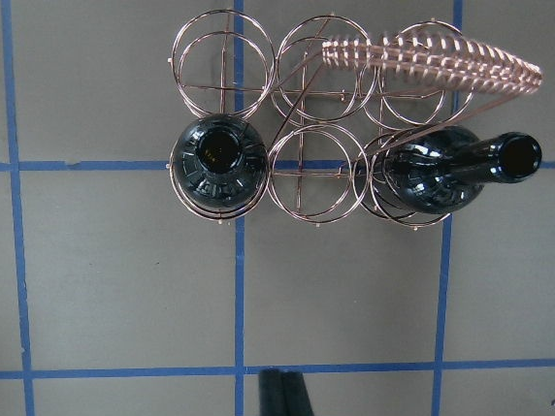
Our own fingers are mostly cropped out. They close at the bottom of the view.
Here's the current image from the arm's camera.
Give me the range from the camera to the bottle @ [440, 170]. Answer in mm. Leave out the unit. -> 322
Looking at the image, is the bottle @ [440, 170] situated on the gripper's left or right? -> right
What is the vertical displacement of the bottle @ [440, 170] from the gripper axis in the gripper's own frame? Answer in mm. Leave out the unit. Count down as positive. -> -88
